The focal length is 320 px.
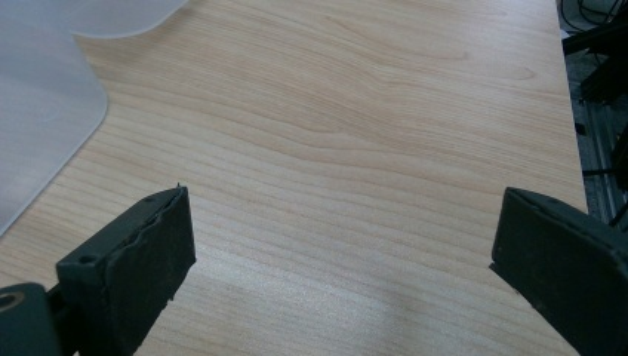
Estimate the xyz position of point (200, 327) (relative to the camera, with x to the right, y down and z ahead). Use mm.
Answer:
(-43, 57, 123)

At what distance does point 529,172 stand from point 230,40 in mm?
192

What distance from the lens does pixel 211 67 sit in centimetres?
19.3

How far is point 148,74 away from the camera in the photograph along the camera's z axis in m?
0.188

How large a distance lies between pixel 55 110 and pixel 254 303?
0.140 metres

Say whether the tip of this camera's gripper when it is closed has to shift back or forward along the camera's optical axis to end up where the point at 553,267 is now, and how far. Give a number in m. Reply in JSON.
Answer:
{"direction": "back", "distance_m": 0.042}

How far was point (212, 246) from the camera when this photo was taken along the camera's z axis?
0.458 ft

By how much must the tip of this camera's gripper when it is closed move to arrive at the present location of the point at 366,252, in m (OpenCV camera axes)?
(0.015, 0.027, 0.030)

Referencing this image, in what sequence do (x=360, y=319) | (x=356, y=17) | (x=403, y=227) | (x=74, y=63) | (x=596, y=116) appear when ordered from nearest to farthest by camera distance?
1. (x=360, y=319)
2. (x=403, y=227)
3. (x=74, y=63)
4. (x=356, y=17)
5. (x=596, y=116)

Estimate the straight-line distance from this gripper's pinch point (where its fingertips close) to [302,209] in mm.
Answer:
42

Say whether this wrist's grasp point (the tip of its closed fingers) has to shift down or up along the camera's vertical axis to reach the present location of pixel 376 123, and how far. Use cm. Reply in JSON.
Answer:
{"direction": "up", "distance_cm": 3.7}

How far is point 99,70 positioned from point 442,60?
0.211 metres

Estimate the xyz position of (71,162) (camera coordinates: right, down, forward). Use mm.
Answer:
(-118, -7, 157)

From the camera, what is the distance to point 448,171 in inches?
6.57

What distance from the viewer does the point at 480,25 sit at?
23.2 cm

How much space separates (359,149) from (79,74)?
0.155 metres

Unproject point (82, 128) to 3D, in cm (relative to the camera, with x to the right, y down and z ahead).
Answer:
(-11.9, -2.5, 16.5)

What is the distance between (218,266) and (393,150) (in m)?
0.104

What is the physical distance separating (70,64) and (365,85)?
0.161 m

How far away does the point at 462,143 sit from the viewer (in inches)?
6.95

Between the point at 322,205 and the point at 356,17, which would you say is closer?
the point at 322,205

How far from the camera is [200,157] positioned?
0.162m

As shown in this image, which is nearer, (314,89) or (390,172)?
(390,172)

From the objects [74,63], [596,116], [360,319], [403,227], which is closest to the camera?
[360,319]

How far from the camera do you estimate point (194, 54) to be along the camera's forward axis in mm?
198

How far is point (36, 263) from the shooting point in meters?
0.132
